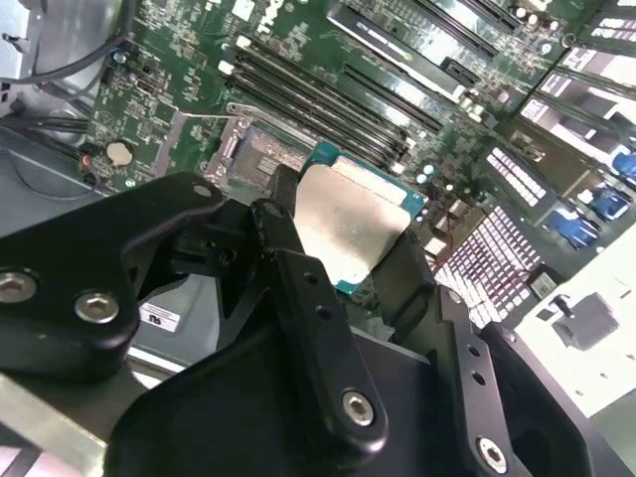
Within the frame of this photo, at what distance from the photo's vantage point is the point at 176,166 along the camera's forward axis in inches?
13.05

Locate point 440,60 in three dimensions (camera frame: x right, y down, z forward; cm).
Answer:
(9.0, -12.8, 28.3)

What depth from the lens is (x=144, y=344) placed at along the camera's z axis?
248mm

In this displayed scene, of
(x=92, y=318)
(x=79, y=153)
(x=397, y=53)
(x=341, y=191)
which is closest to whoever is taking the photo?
(x=92, y=318)

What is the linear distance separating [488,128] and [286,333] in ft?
0.74

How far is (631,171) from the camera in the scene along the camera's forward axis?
0.653 ft

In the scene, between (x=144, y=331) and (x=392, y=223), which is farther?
(x=144, y=331)

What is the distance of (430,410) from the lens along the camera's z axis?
0.258 feet

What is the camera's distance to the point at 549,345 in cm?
46.0

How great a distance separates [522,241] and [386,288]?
0.17 metres

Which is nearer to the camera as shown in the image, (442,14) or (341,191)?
(341,191)

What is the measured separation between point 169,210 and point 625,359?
0.58m

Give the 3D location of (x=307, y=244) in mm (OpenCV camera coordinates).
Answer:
(-3, 3, 147)

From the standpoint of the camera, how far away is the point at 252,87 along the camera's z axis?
0.29 m

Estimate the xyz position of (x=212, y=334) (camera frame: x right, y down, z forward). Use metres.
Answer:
(-0.075, 0.071, 0.284)

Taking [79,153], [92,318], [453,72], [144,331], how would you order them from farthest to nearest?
[79,153], [453,72], [144,331], [92,318]

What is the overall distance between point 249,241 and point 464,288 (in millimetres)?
234

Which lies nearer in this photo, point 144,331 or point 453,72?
point 144,331

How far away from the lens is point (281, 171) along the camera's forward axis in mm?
138

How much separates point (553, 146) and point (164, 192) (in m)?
0.24

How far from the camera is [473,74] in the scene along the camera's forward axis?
0.926 ft

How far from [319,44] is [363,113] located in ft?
0.20

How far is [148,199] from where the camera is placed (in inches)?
3.54
